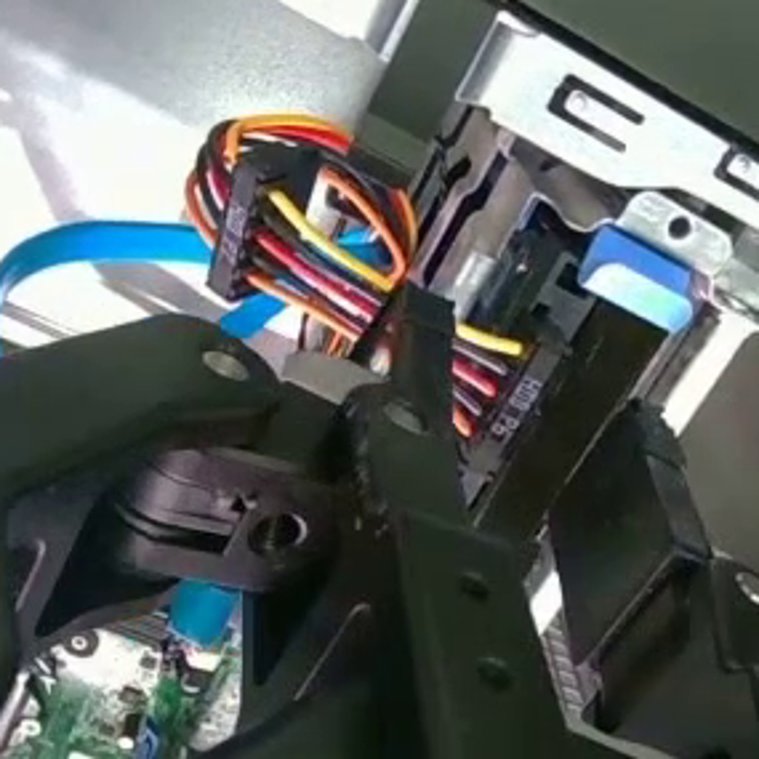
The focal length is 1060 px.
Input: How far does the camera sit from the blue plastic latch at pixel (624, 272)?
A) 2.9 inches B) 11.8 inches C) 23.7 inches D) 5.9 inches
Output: D
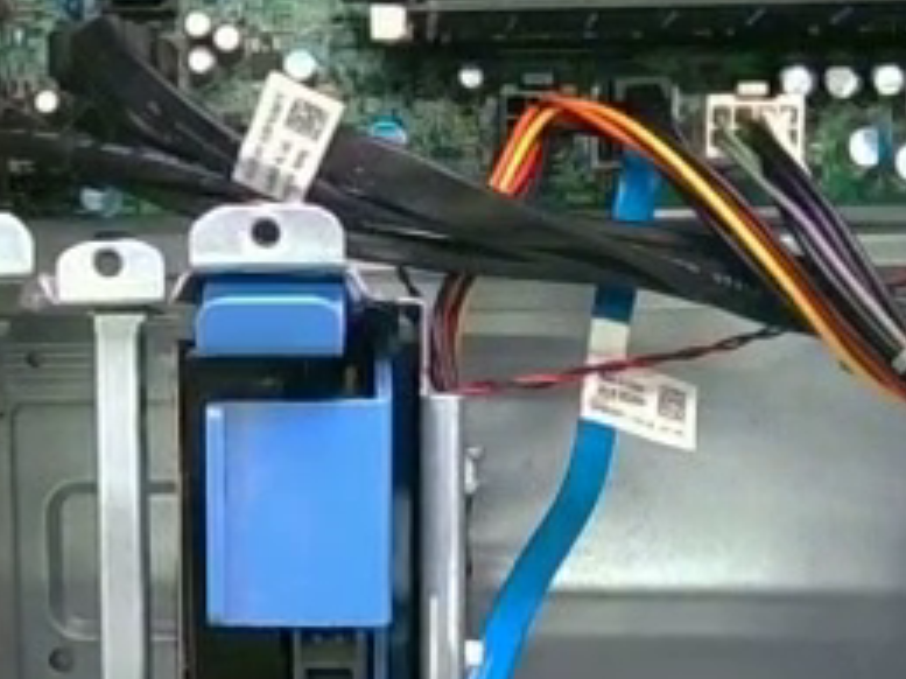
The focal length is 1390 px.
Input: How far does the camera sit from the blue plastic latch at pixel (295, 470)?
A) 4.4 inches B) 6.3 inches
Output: B
